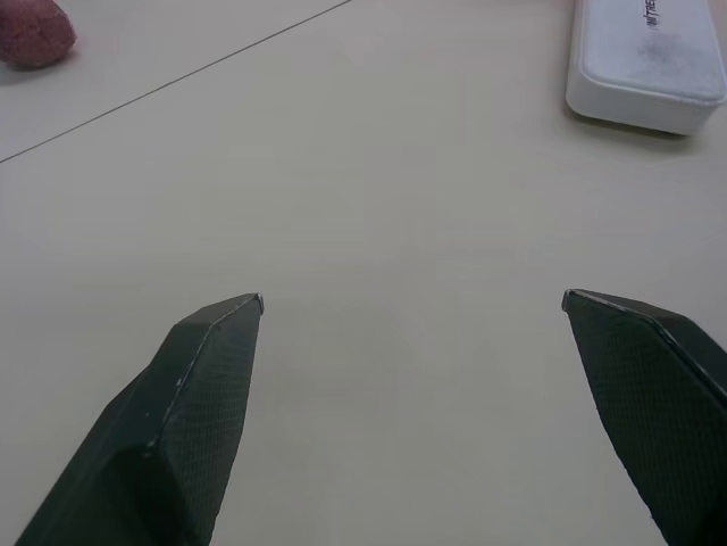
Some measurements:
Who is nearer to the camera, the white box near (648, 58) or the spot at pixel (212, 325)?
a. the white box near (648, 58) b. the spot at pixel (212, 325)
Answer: b
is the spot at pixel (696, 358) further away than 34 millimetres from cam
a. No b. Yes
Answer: b
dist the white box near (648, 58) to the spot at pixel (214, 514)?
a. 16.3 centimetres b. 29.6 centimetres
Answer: b
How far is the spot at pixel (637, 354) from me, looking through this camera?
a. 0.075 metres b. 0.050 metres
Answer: a
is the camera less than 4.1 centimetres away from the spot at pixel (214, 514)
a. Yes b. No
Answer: b
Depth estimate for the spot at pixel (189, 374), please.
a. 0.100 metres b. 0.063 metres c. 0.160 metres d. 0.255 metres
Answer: b
